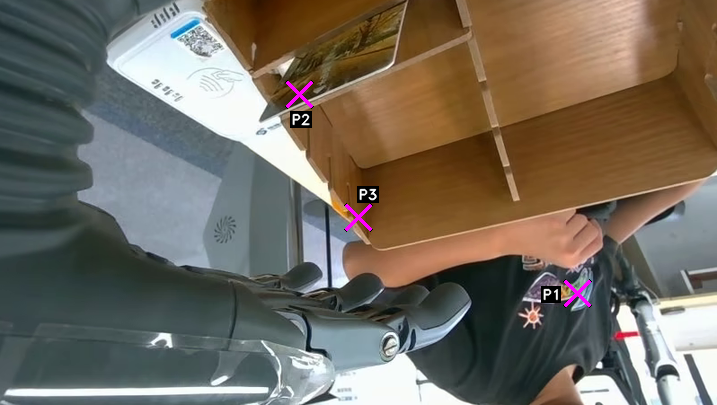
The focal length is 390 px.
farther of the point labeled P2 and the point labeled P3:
the point labeled P3
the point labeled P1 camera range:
64.5 centimeters
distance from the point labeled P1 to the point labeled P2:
67.5 centimeters
